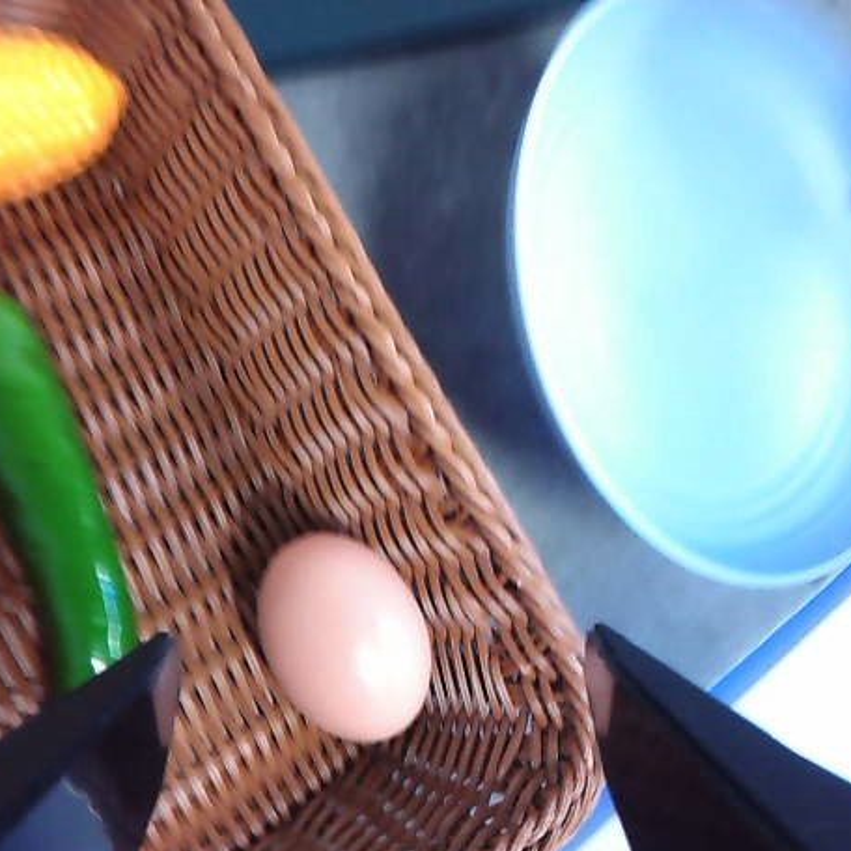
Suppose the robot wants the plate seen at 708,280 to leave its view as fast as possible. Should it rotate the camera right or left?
Left.

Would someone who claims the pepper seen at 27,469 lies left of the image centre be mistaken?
No.

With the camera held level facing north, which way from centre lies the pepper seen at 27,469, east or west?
West.

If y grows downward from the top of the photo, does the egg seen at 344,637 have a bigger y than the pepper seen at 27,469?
Yes.

